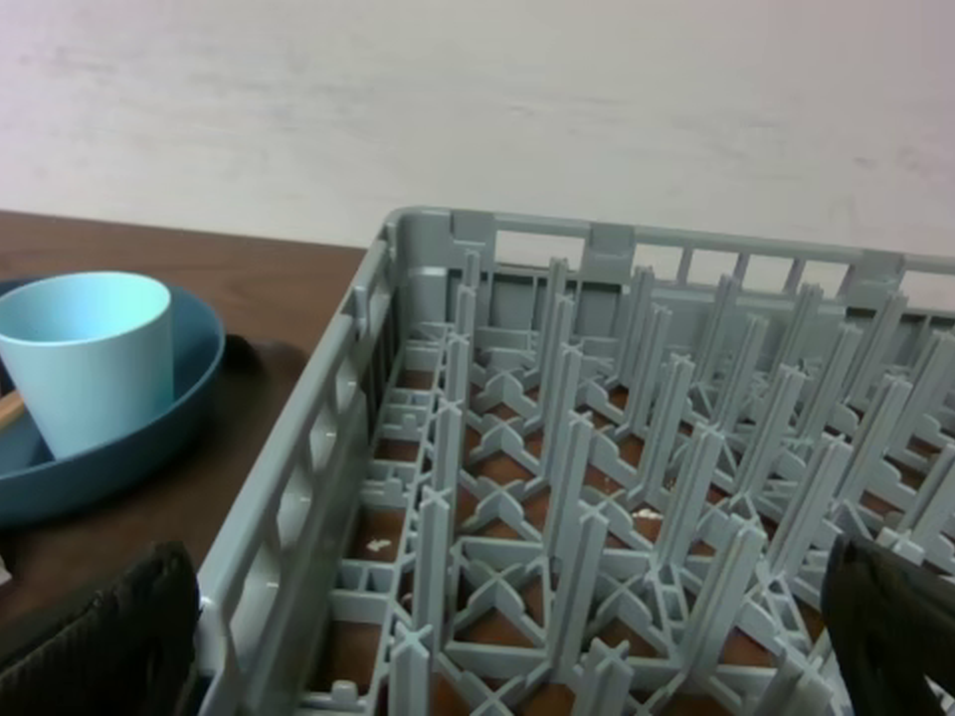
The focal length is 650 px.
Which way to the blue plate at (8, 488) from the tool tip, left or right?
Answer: Left, I think.
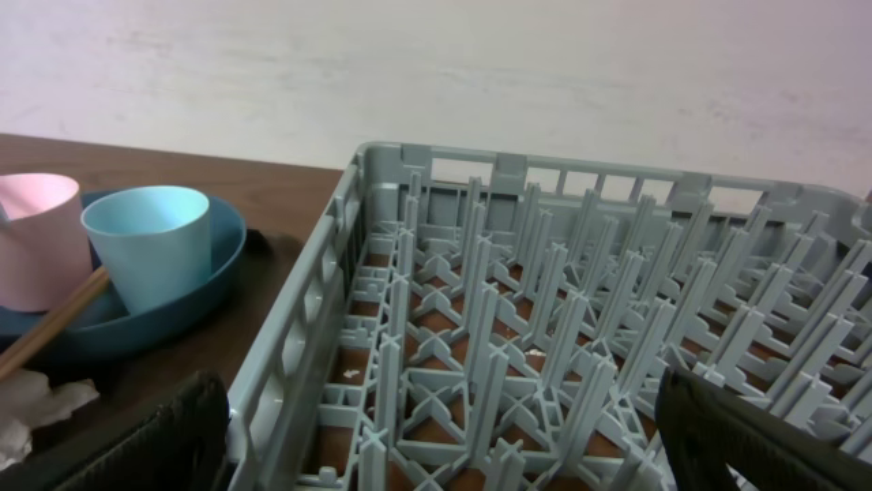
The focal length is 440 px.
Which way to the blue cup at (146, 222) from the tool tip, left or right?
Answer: Left, I think.
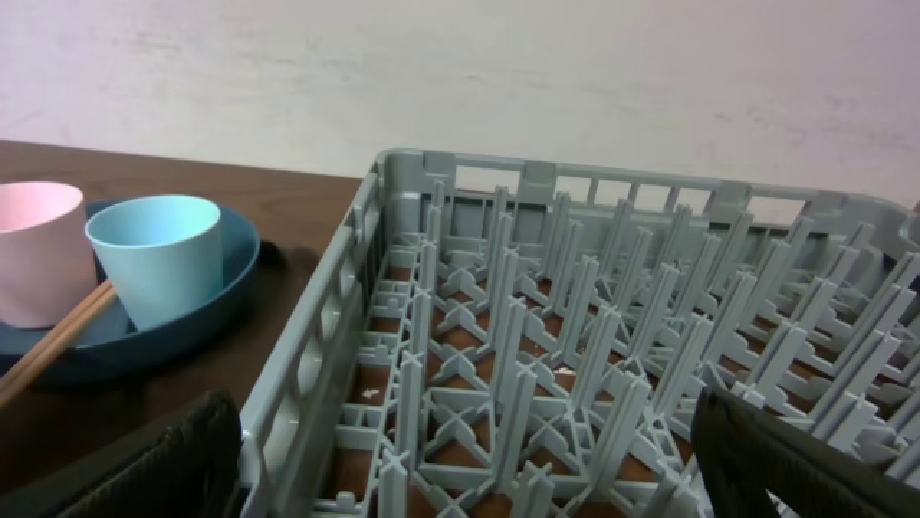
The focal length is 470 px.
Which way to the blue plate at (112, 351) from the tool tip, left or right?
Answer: Left, I think.
